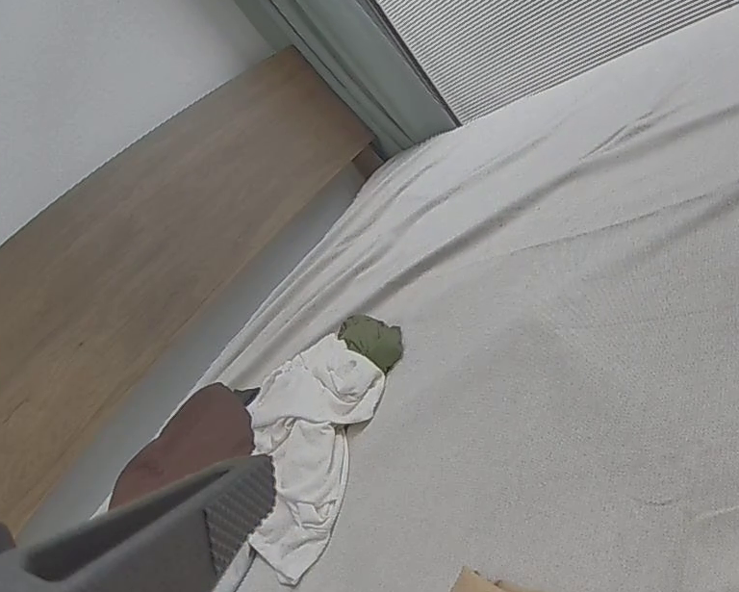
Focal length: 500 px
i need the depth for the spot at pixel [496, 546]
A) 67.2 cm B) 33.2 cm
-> B
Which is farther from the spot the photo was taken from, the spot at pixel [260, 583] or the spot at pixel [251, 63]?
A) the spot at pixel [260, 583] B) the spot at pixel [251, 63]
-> B
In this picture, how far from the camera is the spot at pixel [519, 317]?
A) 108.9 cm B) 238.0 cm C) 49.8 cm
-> C
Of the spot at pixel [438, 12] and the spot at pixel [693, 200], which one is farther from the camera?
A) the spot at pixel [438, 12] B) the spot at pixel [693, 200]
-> A
